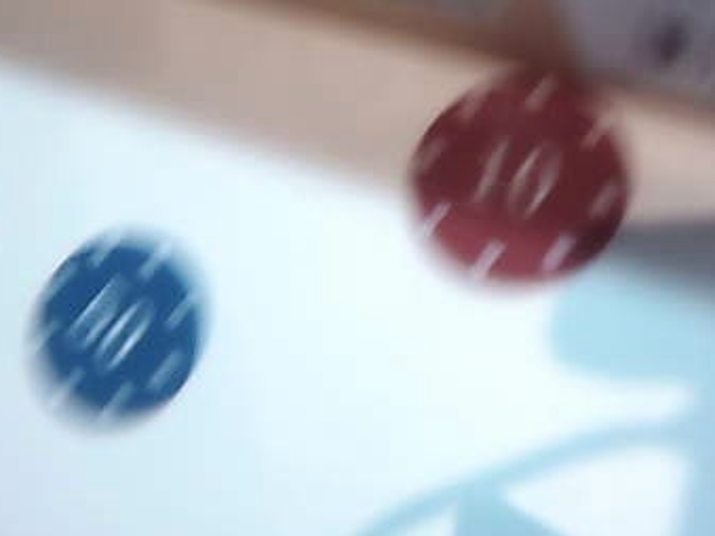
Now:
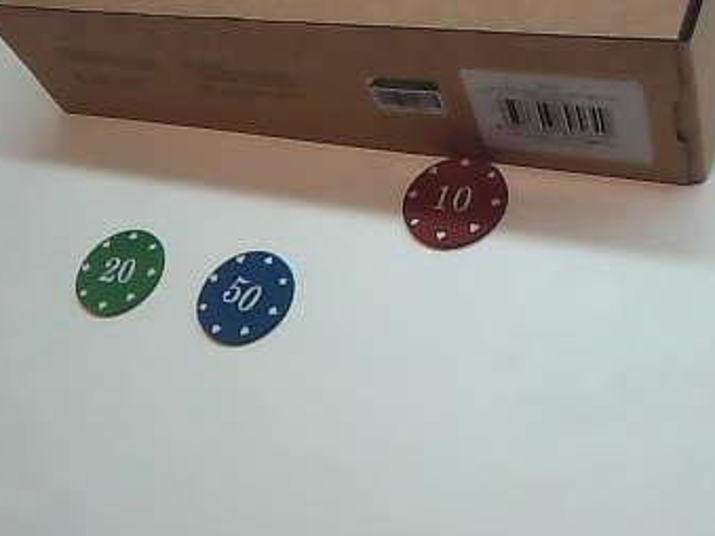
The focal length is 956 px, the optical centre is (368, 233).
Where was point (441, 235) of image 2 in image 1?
[488, 253]
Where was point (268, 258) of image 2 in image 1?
[160, 254]
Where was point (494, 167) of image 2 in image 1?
[606, 115]
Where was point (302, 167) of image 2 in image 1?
[216, 52]
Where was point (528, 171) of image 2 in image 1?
[680, 120]
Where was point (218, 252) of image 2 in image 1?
[72, 228]
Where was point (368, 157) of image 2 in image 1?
[342, 42]
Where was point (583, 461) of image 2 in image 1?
out of view
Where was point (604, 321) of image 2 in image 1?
out of view
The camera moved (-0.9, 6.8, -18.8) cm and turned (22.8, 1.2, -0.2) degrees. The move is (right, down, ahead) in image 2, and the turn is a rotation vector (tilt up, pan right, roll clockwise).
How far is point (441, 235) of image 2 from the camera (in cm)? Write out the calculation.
Match in image 1: (488, 253)
Lens distortion: small
Without the rotation = (488, 253) rotated by (-22.8, -1.2, 0.2) degrees = (477, 658)
Disparity in y = 658 - 235 = 423 px
Pixels from centre = 658 - 233 = 425 px
Depth = (focal length * move down - pixels from centre * move ahead) / disparity = (956 * 6.8 - 425 * (-18.8)) / 423 = (6500.8 - (-7990)) / 423 = 14490.8 / 423 = 34.3 cm
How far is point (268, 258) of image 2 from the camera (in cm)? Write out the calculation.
Match in image 1: (160, 254)
Lens distortion: small
Without the rotation = (160, 254) rotated by (-22.8, -1.2, 0.2) degrees = (117, 660)
Disparity in y = 660 - 258 = 402 px
Pixels from centre = 660 - 233 = 427 px
Depth = (focal length * move down - pixels from centre * move ahead) / disparity = (956 * 6.8 - 427 * (-18.8)) / 402 = (6500.8 - (-8027.6)) / 402 = 14528.4 / 402 = 36.1 cm
